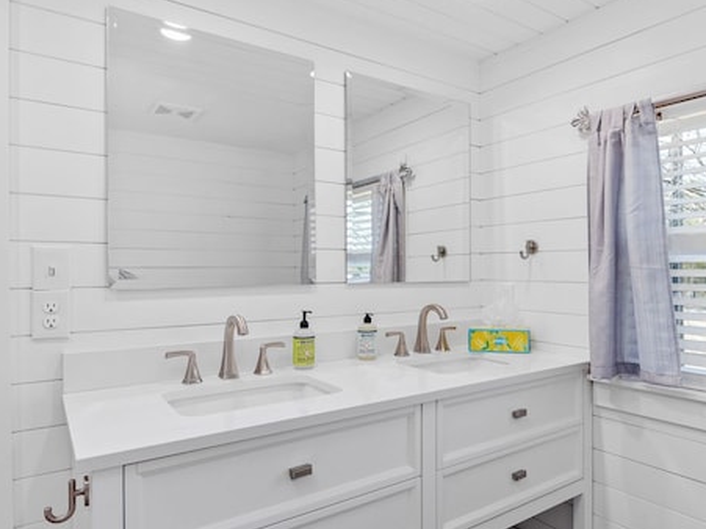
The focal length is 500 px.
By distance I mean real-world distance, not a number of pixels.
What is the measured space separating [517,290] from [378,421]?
1.11 meters

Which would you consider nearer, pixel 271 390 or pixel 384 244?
pixel 271 390

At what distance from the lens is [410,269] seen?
213 cm

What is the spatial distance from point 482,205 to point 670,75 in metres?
0.93

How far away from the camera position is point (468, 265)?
2.28 metres

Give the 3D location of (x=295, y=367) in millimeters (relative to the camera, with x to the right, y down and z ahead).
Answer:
(-191, 351, 1731)

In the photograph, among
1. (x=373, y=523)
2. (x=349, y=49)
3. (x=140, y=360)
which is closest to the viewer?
(x=373, y=523)

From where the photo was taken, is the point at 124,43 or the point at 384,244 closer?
the point at 124,43

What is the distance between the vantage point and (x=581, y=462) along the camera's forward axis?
176 centimetres

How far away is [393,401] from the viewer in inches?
51.6

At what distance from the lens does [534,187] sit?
6.79ft

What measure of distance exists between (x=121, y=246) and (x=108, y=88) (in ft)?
1.52

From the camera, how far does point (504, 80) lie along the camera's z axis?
221 cm

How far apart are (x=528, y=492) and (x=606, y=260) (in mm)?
833

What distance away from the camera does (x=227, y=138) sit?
5.83 ft

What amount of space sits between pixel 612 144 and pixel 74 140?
1703 millimetres

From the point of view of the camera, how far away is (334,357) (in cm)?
187

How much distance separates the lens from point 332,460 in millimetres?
1233

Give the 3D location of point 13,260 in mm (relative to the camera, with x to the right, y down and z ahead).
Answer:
(-893, -8, 1435)

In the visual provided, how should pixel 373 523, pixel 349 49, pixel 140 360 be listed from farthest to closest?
1. pixel 349 49
2. pixel 140 360
3. pixel 373 523

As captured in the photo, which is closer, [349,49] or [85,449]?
[85,449]

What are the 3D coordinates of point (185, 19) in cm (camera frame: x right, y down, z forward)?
(-53, -78, 169)

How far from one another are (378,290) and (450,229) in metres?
0.47
